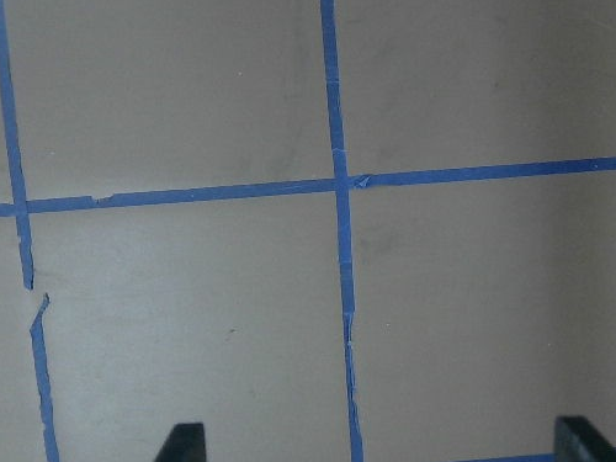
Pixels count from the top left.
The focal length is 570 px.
Q1. What's the distance to the spot at pixel (118, 301) from the camera position? I need it in mm.
A1. roughly 453 millimeters

Q2. Let me know the depth of the spot at pixel (317, 113). I need it in mm.
A2. roughly 431 millimeters

Q3. The spot at pixel (302, 329) from the spot at pixel (118, 301), distance? I need it in mm.
A3. roughly 145 millimeters

Q4. Depth reading at the spot at pixel (521, 207)? I need it in mm.
A4. roughly 437 millimeters

Q5. Estimate the distance that separates the spot at pixel (67, 340) and the spot at pixel (191, 243). I need it in mm.
A5. roughly 125 millimeters

